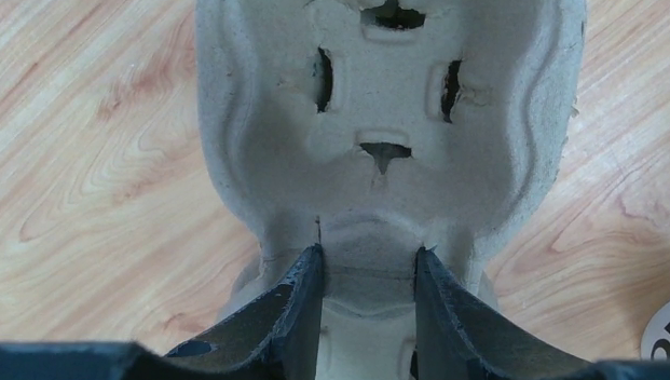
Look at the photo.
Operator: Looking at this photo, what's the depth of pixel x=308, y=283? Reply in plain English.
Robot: The photo places pixel x=308, y=283 at a depth of 4.5 inches.
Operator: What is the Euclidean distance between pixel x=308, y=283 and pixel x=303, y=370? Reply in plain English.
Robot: A straight line from pixel x=308, y=283 to pixel x=303, y=370 would be 0.8 inches long.
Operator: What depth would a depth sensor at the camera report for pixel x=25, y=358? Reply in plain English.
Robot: Seen from the camera, pixel x=25, y=358 lies at a depth of 1.4 inches.
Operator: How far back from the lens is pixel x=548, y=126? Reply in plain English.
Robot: In camera coordinates, pixel x=548, y=126 has a depth of 5.0 inches.
